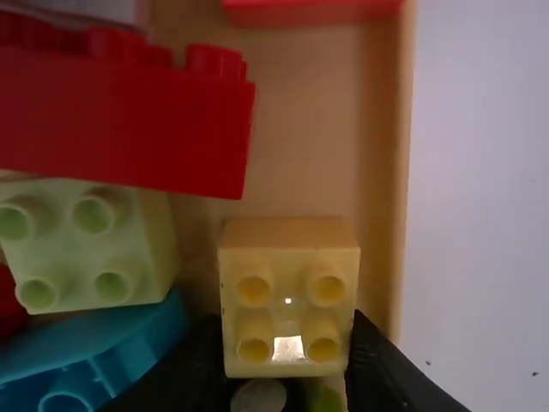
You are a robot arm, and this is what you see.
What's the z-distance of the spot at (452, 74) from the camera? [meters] I'd estimate 0.084 meters.
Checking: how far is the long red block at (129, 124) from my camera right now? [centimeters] Roughly 5.4 centimeters from the viewpoint.
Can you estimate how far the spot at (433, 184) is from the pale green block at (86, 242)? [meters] That's roughly 0.089 meters.
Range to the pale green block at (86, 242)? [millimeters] Its depth is about 72 millimeters.
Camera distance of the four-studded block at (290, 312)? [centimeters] Around 7.8 centimeters.
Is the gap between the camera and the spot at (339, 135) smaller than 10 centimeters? Yep.
